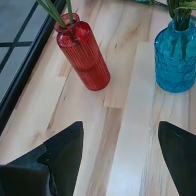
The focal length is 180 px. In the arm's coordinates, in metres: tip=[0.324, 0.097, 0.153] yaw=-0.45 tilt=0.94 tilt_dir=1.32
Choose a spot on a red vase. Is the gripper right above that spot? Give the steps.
Red vase: pixel (84, 55)
Going straight down, the gripper lands at: (142, 174)
Gap right in the picture ≈ -0.060 m
Gap up in the picture ≈ 0.149 m
Picture right, in the arm's axes = (cos(yaw), sin(yaw)) = (cos(-0.45), sin(-0.45)) = (0.900, -0.435)
Picture up, in the arm's axes = (-sin(yaw), cos(yaw)) = (0.435, 0.900)
Move = gap right × picture right + gap up × picture up = -0.060 × (0.900, -0.435) + 0.149 × (0.435, 0.900) = (0.011, 0.160) m
Target = tip + move = (0.324, 0.097) + (0.011, 0.160) = (0.335, 0.257) m
Distance to move = √(0.011² + 0.160²) = 0.160 m
Lined up (within 0.02 m)? 0.160 ≥ 0.02, so no
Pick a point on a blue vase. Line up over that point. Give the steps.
Blue vase: pixel (179, 51)
Going straight down, the gripper lands at: (142, 174)
Gap right in the picture ≈ 0.067 m
Gap up in the picture ≈ 0.124 m
Picture right, in the arm's axes = (cos(yaw), sin(yaw)) = (cos(-0.45), sin(-0.45)) = (0.900, -0.435)
Picture up, in the arm's axes = (-sin(yaw), cos(yaw)) = (0.435, 0.900)
Move = gap right × picture right + gap up × picture up = 0.067 × (0.900, -0.435) + 0.124 × (0.435, 0.900) = (0.114, 0.082) m
Target = tip + move = (0.324, 0.097) + (0.114, 0.082) = (0.438, 0.179) m
Distance to move = √(0.114² + 0.082²) = 0.140 m
Lined up before the move (within 0.02 m)? 0.140 ≥ 0.02, so no
